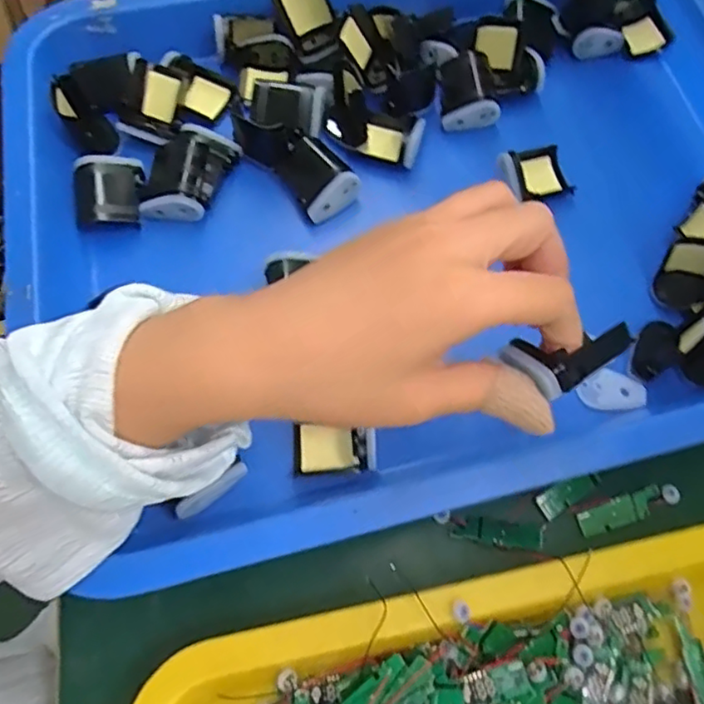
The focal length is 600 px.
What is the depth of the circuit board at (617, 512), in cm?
29.6
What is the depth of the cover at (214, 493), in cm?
28.0
